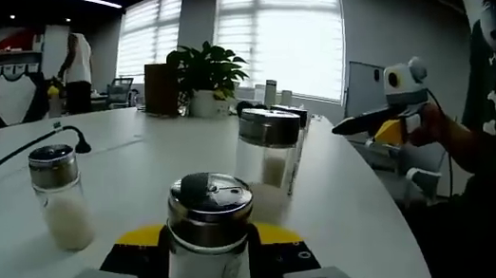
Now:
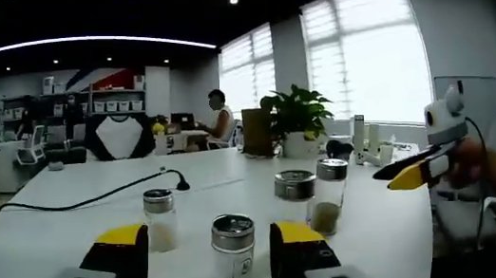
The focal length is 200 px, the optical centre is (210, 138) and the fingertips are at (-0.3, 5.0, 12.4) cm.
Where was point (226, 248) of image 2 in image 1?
[203, 243]
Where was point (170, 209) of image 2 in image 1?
[73, 180]
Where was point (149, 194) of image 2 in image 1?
[38, 155]
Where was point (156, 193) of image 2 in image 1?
[48, 152]
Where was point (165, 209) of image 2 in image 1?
[65, 179]
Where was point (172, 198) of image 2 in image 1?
[74, 159]
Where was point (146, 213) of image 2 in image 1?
[36, 190]
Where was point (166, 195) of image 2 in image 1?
[64, 155]
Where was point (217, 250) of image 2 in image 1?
[186, 248]
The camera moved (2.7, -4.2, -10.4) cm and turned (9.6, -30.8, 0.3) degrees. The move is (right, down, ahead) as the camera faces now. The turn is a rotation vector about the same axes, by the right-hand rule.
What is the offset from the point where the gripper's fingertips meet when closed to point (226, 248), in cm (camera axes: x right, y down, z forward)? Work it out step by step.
Same point in image 1: (203, 243)
Lens distortion: noticeable, but triangulation still works here
With the camera's turn undone = (203, 243) rotated by (-9.6, 30.8, -0.3) degrees = (328, 312)
Disparity in x = 328 − 226 = 102 px
Pixels from centre = 328 − 210 = 118 px
Depth = (focal length × move right − pixels from centre × move ahead) ÷ disparity = (200 × 2.7 − 118 × (-10.4)) ÷ 102 = (540 − (-1227.2)) ÷ 102 = 1767.2 ÷ 102 = 17.3 cm
Right of the camera ≈ 1.5 cm
Down from the camera ≈ 10.6 cm
Offset = (right, down, depth) − fingertips = (1.5, 10.6, 17.3) − (-0.3, 5.0, 12.4) = (1.8, 5.6, 4.9) cm
Is that point where the fingertips would close? no
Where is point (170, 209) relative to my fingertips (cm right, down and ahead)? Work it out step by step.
Same point in image 1: (73, 180)
Lens distortion: too large to triangulate
Depth by eye ≈ 26.1 cm
Right of the camera ≈ -5.6 cm
Down from the camera ≈ 9.9 cm
Offset = (right, down, depth) − fingertips = (-5.6, 9.9, 26.1) − (-0.3, 5.0, 12.4) = (-5.3, 4.9, 13.7) cm
Is that point where the fingertips would close? no
